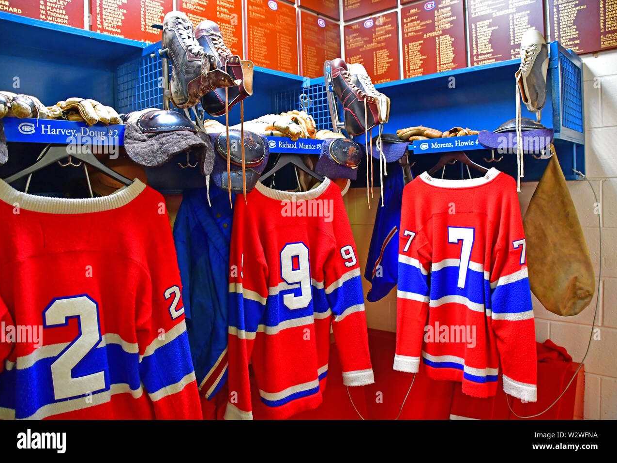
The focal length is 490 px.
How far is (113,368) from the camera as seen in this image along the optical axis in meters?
1.41

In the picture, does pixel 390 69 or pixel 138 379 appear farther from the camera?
pixel 390 69

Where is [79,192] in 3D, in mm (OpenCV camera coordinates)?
(-746, -127, 1599)

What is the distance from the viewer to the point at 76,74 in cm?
188

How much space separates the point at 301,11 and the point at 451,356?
2085 mm

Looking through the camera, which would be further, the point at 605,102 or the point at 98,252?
the point at 605,102

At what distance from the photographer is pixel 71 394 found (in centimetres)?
131

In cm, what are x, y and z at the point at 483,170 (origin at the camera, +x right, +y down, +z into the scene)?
(70, -24, 196)

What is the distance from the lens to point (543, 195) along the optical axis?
6.41ft

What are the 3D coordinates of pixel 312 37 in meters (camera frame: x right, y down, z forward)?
(0.03, -1.15, 2.91)

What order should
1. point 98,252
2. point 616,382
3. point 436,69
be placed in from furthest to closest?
point 436,69 → point 616,382 → point 98,252

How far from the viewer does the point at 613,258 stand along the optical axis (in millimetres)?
2126

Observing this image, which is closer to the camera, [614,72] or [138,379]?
[138,379]

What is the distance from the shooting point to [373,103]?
1.92m

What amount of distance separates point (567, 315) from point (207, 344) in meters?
1.38

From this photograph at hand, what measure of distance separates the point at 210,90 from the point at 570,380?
5.95ft

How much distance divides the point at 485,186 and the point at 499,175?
65 millimetres

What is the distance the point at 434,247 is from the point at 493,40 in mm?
1202

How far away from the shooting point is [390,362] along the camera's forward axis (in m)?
2.46

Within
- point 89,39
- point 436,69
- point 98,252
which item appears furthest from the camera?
point 436,69

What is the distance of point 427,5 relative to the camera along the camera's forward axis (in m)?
2.66
